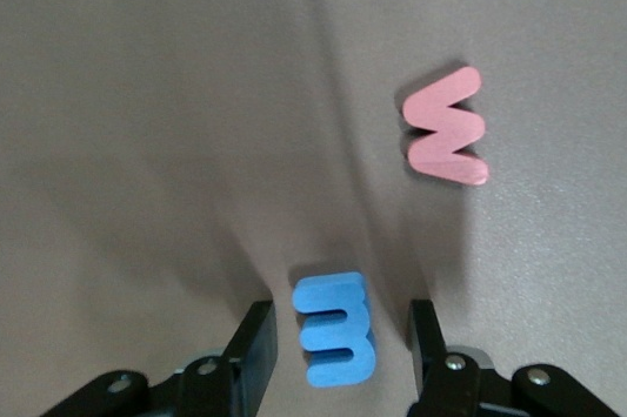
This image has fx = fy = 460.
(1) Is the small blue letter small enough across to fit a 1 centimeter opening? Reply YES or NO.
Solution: NO
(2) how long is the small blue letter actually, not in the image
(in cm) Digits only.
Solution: 3.9
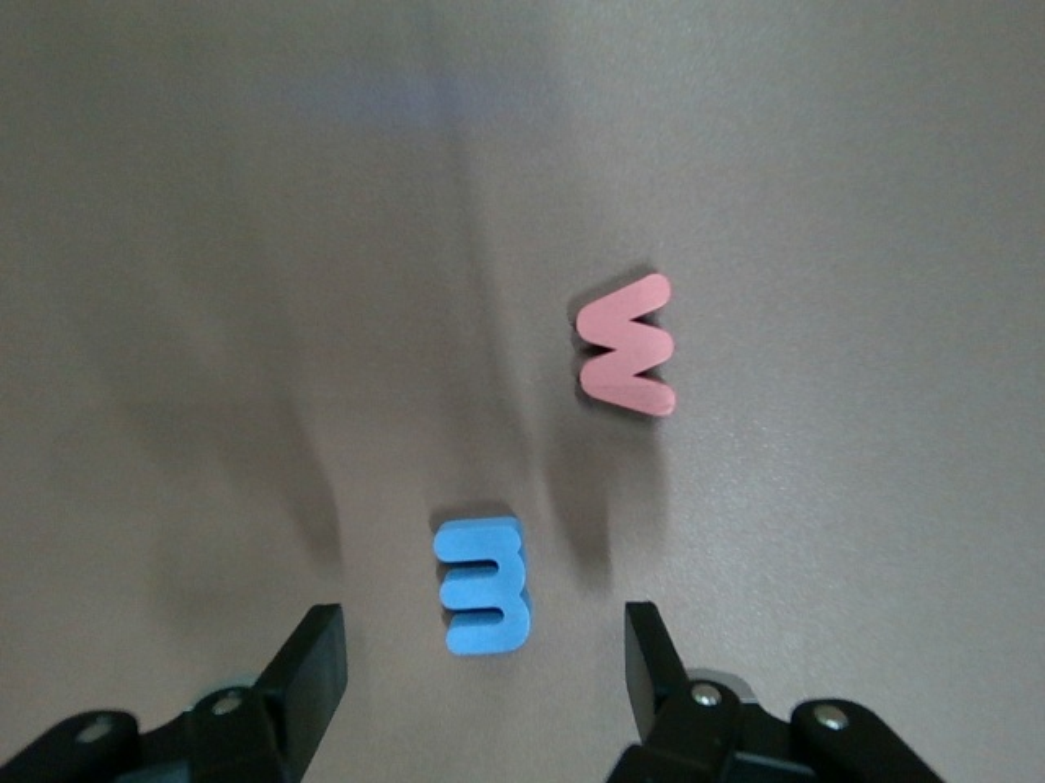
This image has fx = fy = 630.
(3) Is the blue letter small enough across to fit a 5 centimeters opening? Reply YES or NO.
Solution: YES
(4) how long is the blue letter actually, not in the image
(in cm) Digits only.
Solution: 3.9
